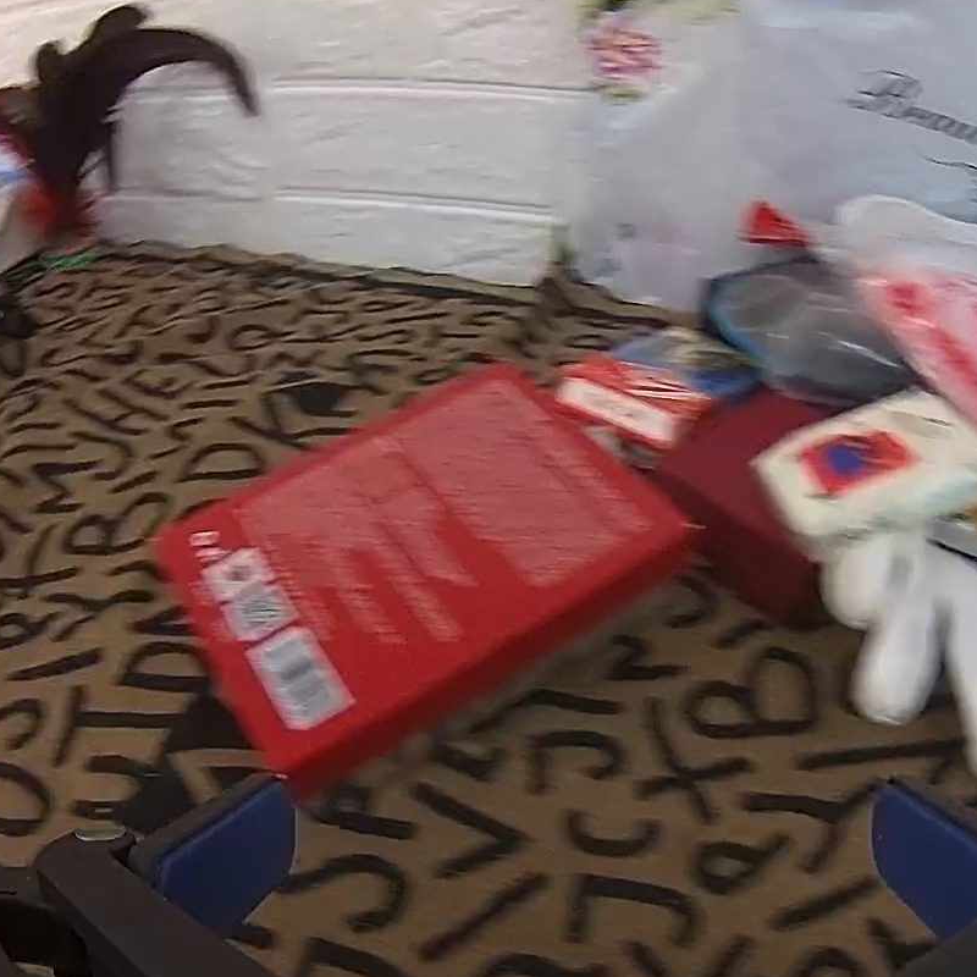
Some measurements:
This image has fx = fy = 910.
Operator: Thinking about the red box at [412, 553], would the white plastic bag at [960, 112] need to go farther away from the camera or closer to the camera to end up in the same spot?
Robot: closer
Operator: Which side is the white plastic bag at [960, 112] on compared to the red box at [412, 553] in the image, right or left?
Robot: right
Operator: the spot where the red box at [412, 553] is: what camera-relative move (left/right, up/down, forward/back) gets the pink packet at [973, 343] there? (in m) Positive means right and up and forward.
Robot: -0.188, -0.075, -0.040
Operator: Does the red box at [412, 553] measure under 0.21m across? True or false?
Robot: true
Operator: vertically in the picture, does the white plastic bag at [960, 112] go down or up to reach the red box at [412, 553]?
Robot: down
